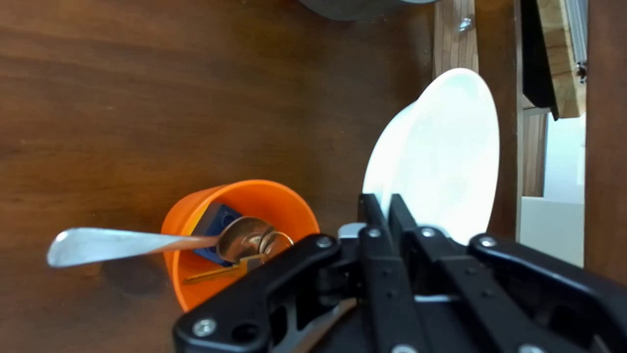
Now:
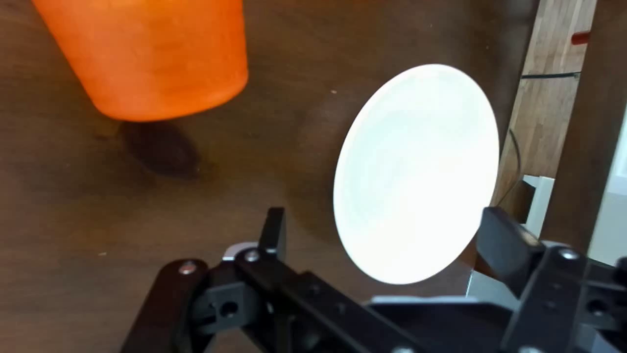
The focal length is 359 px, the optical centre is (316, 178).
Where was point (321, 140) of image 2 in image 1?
hidden
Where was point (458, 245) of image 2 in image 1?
hidden
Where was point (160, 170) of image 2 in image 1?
[136, 291]
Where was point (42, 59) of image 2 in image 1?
[39, 230]
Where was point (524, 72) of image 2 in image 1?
hidden
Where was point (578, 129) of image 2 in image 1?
hidden
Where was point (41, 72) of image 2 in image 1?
[38, 240]
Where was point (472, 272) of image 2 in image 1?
hidden
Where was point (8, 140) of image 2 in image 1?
[16, 295]
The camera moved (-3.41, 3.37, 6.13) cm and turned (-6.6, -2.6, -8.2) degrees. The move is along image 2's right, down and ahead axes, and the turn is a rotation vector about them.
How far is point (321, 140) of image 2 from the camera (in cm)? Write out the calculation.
Same point in image 1: hidden, so can't triangulate
Depth by eye ~ 22.7 cm
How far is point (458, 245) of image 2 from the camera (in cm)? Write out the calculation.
Same point in image 1: hidden, so can't triangulate
Depth by eye ~ 29.5 cm
